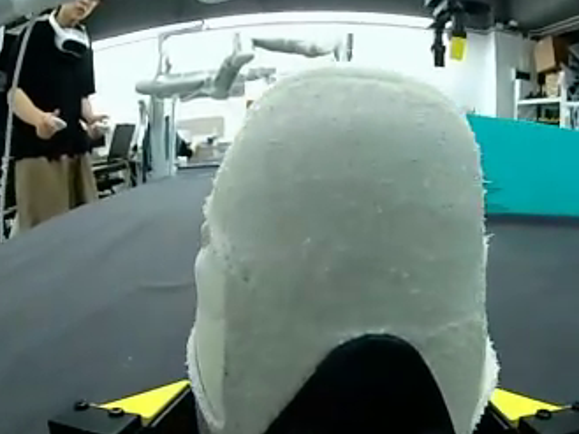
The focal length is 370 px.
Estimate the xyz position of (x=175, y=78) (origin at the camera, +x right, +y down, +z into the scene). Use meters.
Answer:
(-0.661, -0.796, 1.942)

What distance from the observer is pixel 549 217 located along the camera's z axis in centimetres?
43.7

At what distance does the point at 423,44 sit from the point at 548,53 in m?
1.734

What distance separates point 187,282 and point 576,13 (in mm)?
5171

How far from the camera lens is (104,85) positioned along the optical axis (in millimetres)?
4860

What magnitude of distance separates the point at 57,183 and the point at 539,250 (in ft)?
5.141

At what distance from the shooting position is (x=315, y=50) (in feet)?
5.549

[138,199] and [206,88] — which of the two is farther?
[206,88]

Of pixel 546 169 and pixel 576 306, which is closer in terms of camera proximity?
pixel 576 306

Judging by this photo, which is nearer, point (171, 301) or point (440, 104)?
point (440, 104)

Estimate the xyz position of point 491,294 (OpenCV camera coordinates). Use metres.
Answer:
(0.142, 0.053, 0.228)

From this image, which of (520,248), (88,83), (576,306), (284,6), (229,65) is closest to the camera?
(576,306)

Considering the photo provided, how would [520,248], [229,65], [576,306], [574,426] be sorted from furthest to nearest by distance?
[229,65], [520,248], [576,306], [574,426]

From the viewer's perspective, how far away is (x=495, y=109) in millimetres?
4371

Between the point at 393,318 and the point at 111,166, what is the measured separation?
240.4 centimetres

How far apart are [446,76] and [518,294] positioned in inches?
201.40

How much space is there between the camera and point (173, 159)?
238.1 cm

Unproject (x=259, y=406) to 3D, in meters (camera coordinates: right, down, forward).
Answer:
(-0.006, 0.034, 0.061)

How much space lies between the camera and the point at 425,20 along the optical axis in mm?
4348

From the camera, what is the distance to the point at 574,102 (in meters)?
2.908

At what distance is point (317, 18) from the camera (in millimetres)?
4553

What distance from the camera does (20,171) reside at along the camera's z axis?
118.2 cm

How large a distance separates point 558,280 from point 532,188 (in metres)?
0.247
